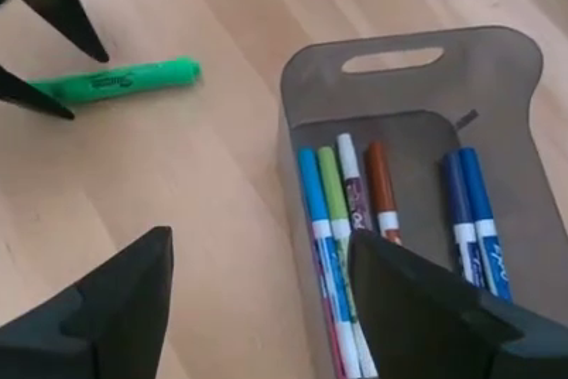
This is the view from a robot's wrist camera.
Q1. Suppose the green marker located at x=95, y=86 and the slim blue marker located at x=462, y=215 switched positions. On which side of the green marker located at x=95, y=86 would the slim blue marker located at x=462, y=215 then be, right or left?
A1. left

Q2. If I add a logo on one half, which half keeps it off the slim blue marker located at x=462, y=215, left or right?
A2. left

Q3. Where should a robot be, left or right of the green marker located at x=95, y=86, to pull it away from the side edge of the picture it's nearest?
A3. right

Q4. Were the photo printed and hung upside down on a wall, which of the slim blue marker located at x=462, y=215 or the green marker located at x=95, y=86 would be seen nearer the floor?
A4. the green marker

